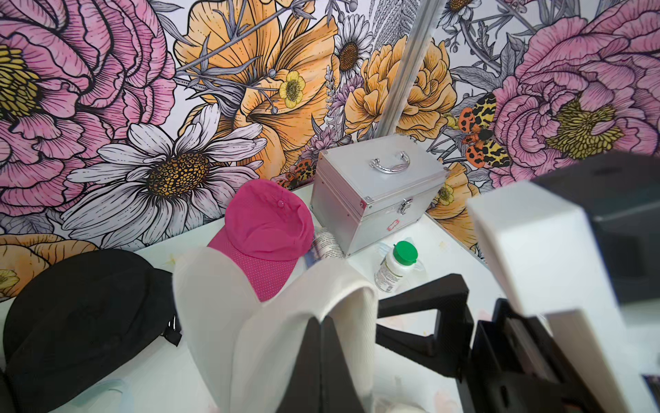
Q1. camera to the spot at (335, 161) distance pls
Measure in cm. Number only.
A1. 45.9

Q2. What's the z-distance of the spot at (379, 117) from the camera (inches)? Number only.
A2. 27.4

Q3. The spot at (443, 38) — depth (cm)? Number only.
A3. 54.4

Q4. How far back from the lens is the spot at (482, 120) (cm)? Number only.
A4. 53.0

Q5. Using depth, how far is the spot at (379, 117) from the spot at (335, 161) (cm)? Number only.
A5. 32.1

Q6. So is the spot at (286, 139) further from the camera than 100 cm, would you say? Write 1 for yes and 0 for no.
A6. 0

